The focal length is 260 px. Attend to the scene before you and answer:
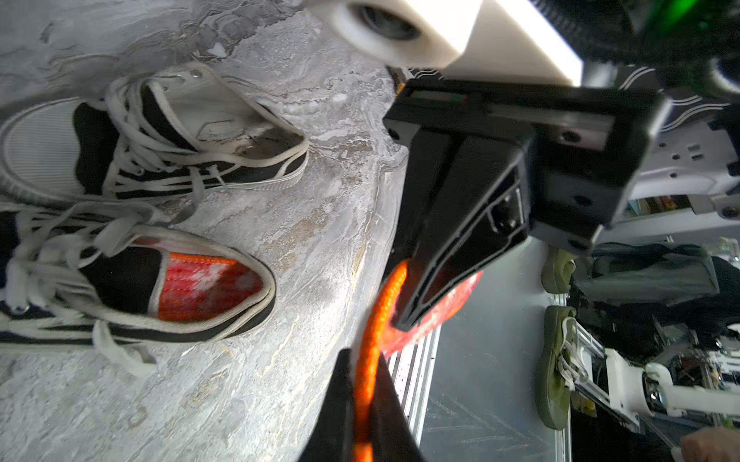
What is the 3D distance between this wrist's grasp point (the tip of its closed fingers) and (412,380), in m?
0.346

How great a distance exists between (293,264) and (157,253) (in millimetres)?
145

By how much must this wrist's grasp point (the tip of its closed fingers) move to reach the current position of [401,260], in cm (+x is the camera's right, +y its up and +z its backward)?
(1.6, 3.3, -1.8)

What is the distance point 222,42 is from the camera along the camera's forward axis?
1.085ft

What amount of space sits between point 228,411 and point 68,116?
0.277 meters

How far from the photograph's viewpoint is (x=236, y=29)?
0.346 m

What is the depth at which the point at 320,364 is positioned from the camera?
31.3 cm

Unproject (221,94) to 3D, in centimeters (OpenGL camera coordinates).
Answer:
(-13.8, 11.3, -25.1)

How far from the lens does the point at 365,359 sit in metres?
0.078

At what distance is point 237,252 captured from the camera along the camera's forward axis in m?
0.243

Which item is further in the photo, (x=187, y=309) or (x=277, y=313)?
(x=277, y=313)

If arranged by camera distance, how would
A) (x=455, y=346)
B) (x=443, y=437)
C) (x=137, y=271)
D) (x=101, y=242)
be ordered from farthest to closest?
(x=455, y=346) → (x=443, y=437) → (x=137, y=271) → (x=101, y=242)

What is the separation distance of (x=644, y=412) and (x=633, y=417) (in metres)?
0.029

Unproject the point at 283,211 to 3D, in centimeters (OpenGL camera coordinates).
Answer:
(-10.2, 0.8, -32.8)

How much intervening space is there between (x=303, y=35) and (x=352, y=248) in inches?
12.79

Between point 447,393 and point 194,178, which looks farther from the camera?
point 447,393

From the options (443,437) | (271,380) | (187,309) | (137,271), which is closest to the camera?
(137,271)

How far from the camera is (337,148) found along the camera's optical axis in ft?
1.309

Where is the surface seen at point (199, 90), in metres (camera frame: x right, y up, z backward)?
(-0.152, 0.111, -0.240)

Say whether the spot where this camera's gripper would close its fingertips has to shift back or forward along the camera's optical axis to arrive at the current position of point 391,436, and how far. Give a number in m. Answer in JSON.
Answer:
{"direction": "back", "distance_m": 0.037}

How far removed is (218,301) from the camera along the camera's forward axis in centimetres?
24.1

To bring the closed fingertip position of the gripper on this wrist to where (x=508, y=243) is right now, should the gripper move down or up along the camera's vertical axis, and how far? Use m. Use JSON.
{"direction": "up", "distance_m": 0.039}

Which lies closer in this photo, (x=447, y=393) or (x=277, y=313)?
(x=277, y=313)

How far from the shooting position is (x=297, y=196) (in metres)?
0.344

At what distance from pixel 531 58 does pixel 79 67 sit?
1.221ft

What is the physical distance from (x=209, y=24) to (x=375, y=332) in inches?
16.14

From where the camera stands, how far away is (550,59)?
7.9 centimetres
